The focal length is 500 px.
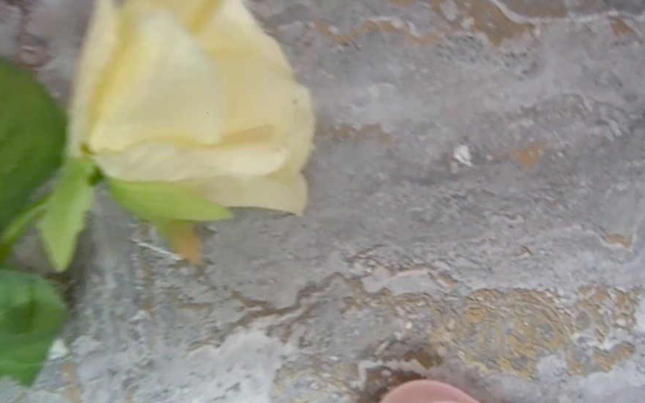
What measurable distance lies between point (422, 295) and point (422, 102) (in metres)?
0.060

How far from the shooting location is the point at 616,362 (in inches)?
6.48

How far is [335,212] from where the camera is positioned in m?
0.164

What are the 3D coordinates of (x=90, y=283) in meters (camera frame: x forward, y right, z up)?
(0.161, -0.077, -0.026)

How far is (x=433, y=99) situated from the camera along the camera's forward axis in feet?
0.551

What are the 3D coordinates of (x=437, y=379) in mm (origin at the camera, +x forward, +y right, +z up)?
(162, 38, -56)

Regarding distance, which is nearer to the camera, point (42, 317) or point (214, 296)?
point (42, 317)

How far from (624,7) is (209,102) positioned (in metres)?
0.144

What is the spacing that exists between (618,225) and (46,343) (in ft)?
0.598

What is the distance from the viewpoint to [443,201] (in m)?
0.165

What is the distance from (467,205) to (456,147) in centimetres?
1.8

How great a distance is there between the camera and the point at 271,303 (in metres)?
0.161

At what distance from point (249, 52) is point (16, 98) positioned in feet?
0.184

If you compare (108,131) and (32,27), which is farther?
(32,27)

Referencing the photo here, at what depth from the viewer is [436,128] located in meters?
0.167

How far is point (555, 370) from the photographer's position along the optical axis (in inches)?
6.44

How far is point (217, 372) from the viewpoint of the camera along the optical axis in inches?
6.28

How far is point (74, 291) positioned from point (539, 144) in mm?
160

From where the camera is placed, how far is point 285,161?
0.137 metres

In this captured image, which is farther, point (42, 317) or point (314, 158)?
point (314, 158)

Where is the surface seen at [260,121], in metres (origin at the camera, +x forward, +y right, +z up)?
(0.131, -0.017, 0.019)
